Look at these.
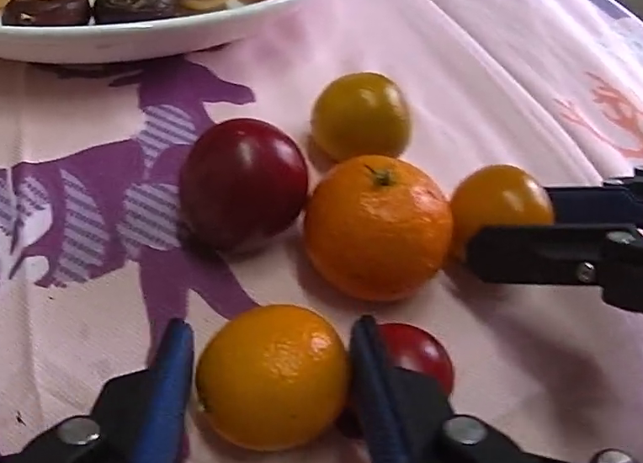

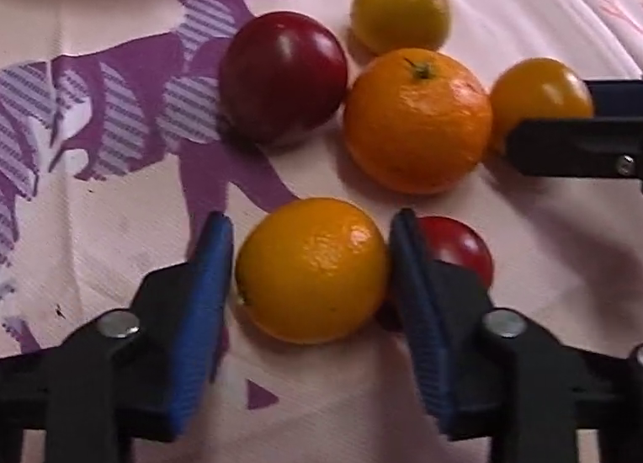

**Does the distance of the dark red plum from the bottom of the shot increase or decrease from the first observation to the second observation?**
increase

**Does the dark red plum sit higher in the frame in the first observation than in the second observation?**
no

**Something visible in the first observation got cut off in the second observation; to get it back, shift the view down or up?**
up

